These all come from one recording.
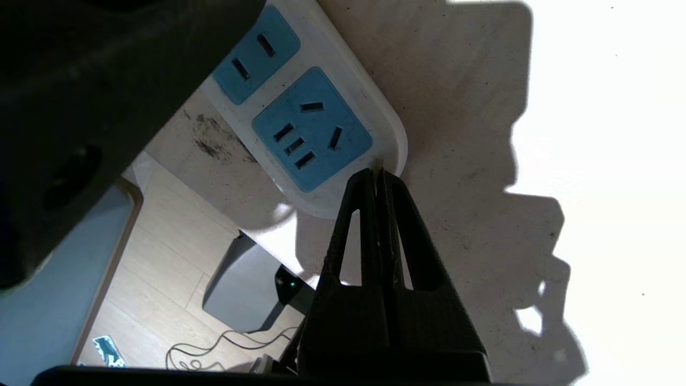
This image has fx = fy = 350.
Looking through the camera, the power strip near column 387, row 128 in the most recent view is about 13.6cm away.
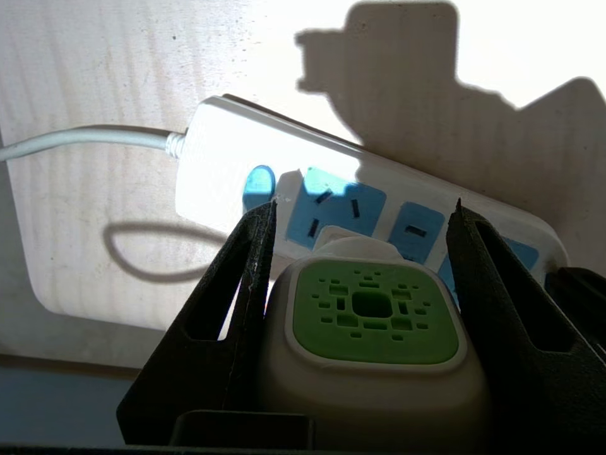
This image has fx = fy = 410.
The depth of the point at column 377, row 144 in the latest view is 19.9cm.
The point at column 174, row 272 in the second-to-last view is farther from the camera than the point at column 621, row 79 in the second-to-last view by 104.6cm.
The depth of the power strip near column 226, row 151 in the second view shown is 18.4cm.
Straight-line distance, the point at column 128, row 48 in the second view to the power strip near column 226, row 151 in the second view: 7.8cm.
